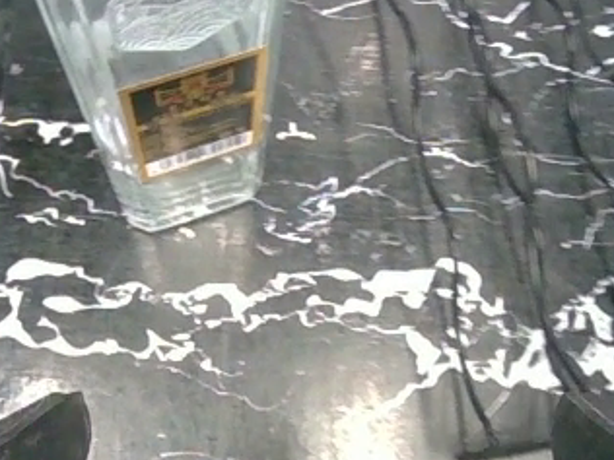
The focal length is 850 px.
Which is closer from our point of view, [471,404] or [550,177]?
[471,404]

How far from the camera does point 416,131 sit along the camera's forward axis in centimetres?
39.6

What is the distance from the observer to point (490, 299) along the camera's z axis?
1.231 ft

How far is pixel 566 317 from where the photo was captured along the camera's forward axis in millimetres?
376

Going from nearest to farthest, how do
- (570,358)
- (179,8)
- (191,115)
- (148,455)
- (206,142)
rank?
(179,8) → (191,115) → (206,142) → (148,455) → (570,358)

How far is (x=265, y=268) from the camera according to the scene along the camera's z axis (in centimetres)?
37.0

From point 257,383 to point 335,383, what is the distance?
33 millimetres

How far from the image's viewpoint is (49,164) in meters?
0.375

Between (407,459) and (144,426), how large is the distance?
0.111 meters

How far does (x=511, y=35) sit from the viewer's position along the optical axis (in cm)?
41.5

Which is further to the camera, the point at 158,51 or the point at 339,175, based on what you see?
the point at 339,175

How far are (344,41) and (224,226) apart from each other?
107 millimetres

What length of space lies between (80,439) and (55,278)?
0.740 ft

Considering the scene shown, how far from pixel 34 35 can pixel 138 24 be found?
0.676ft

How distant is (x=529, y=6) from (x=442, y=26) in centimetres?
4.6

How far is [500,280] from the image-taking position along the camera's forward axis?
0.378 meters

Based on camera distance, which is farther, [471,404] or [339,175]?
[339,175]

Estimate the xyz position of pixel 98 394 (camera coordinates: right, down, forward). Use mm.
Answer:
(-87, 69, 349)

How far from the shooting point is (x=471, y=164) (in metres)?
0.393

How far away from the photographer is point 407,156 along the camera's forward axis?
392 mm

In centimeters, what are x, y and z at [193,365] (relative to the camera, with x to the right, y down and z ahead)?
(-4.8, 5.8, 35.5)

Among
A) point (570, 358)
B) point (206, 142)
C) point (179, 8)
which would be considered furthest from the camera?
point (570, 358)

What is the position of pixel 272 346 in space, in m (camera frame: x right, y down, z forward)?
(-0.014, 0.050, 0.361)
